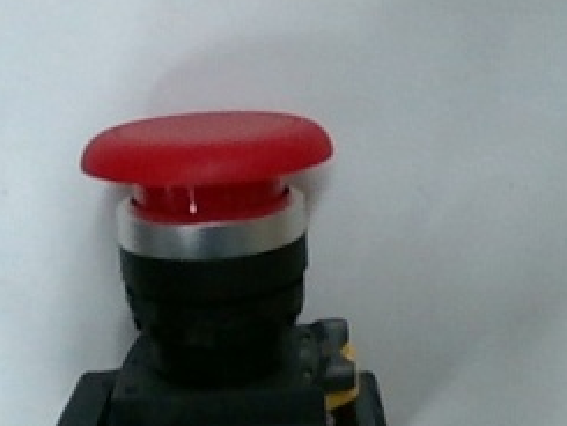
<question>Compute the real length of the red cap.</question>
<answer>3.6 centimeters.</answer>
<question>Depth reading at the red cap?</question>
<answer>13.1 centimeters.</answer>
